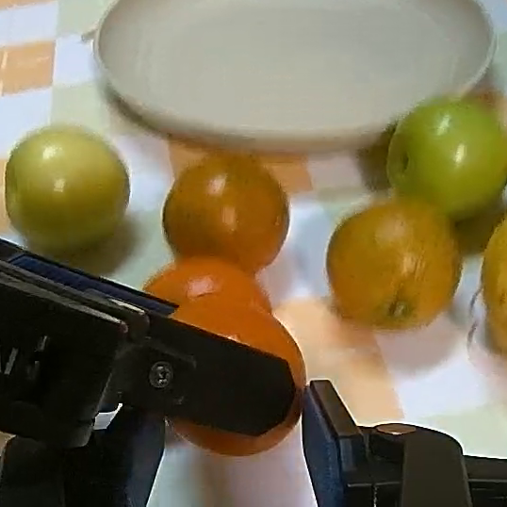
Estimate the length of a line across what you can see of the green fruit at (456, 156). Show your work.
Physical size: about 4.5 cm
Endpoints: (397, 127), (506, 182)
Size in the image = sqrt((506 - 397)^2 + (182 - 127)^2) = 122 px
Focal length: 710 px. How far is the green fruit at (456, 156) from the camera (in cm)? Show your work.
Distance = focal length * physical size / size in the image = 710 * 4.5 / 122 = 26.2 cm
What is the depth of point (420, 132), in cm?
24.8
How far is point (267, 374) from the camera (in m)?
0.129
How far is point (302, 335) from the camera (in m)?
0.233
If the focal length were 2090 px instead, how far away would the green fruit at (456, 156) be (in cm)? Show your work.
Distance = focal length * physical size / size in the image = 2090 * 4.5 / 122 = 77.1 cm
